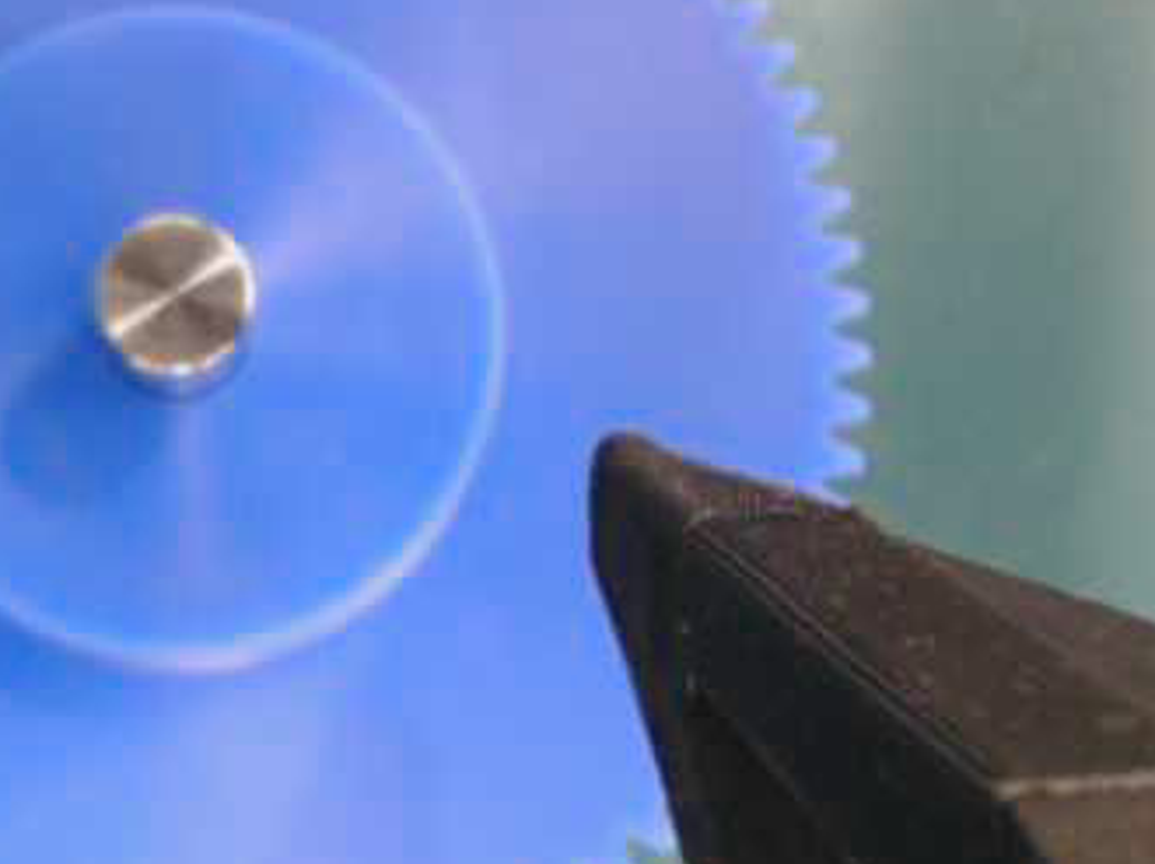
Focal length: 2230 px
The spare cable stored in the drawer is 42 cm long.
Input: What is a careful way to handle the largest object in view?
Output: Hold it gently, without damaging its teeth
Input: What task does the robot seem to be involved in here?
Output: It seems to be fitting a blue gear onto a metal shaft or taking it off.
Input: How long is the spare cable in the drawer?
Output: 42 cm
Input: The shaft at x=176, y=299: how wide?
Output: Maybe 10 mm.
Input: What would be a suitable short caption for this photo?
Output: Blue gear on a metal shaft
